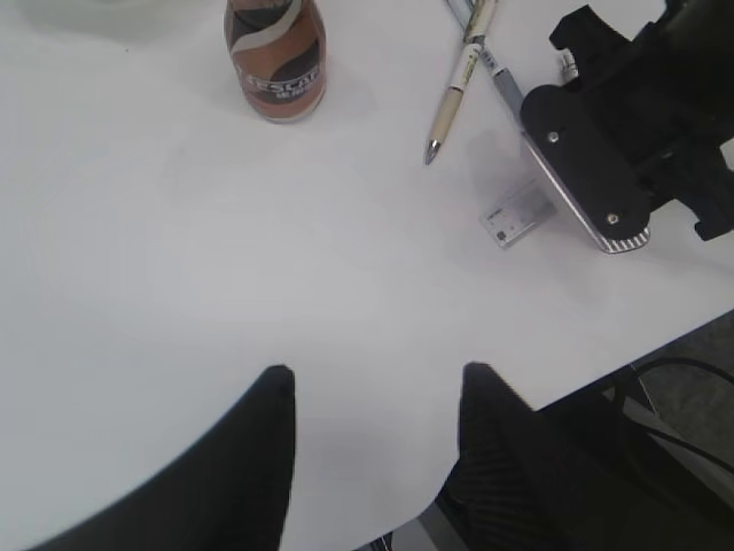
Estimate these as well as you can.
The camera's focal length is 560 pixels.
Along the gripper's pointing direction, how far is the fingertip plane from the bottle located at 276,37? Use cm. Round it. Return JSON.
=> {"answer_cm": 22}
If the gripper were to line up with the bottle located at 276,37, would it shift left or right? Return JSON.
=> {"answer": "left"}
In the gripper's frame, what's the up/down move from the current aim to the bottle located at 276,37? Use cm. Round it. Return JSON. Count up as positive.
=> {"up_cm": 7}
